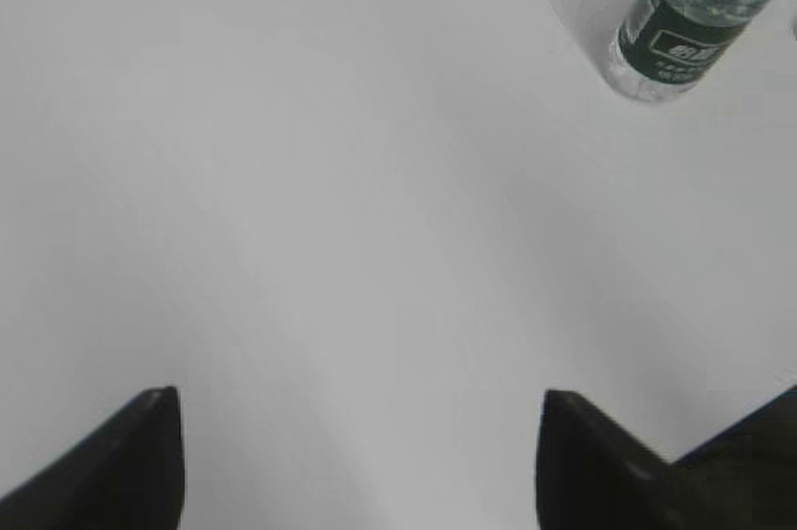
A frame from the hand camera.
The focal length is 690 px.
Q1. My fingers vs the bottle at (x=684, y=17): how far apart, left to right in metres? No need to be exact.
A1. 0.17 meters right

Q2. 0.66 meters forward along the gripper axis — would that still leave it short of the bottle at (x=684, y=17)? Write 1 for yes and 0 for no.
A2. 0

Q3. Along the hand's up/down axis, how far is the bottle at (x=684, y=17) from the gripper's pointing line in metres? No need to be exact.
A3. 0.06 meters up

